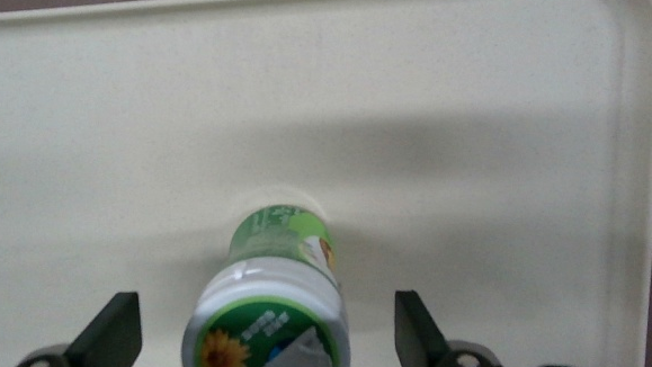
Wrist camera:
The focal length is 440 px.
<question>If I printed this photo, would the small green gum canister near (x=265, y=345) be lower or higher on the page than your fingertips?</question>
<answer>Lower</answer>
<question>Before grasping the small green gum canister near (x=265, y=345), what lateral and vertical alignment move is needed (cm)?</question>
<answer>Left by 0.0 cm, down by 0.6 cm</answer>
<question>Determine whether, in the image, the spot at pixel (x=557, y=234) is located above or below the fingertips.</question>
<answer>Above</answer>
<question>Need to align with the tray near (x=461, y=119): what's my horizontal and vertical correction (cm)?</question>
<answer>Right by 8.7 cm, up by 5.9 cm</answer>
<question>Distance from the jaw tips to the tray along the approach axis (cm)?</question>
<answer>5.8 cm</answer>
